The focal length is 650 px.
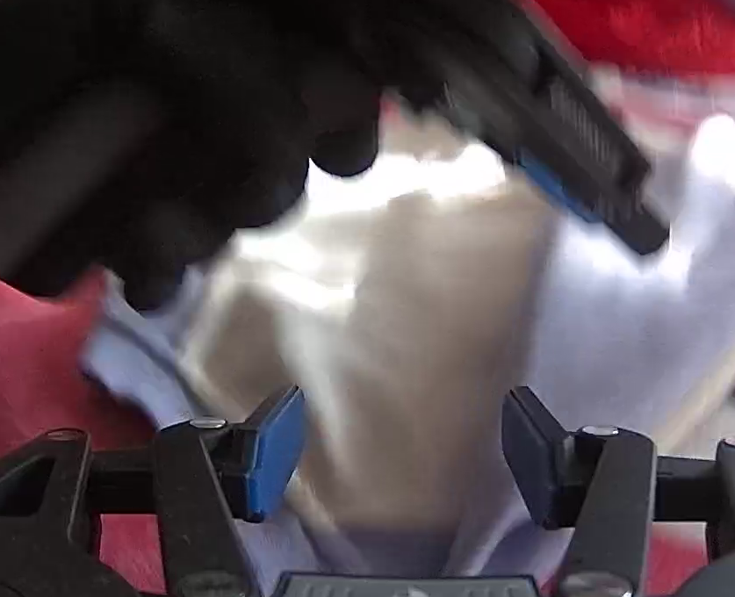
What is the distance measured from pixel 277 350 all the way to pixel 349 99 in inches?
3.91

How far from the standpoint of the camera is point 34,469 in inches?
3.22

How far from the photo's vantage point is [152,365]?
22.7 cm

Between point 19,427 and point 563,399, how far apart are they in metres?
0.180

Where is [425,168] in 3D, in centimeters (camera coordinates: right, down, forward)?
(3.2, -7.3, 36.1)

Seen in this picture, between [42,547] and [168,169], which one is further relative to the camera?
[168,169]

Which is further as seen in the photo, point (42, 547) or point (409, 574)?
point (409, 574)

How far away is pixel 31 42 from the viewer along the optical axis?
13.2 centimetres

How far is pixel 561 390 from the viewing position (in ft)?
0.649

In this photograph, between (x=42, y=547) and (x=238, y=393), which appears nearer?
(x=42, y=547)

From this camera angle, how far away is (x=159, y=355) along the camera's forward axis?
23.0 centimetres

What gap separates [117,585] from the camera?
5.7cm

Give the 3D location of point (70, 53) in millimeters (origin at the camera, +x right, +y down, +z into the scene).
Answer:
(-71, -56, 134)

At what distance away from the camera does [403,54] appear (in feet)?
0.473

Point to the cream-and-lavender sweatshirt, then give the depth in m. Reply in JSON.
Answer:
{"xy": [406, 320], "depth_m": 0.248}

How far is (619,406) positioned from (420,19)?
12.9cm

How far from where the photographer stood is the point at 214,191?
163 mm
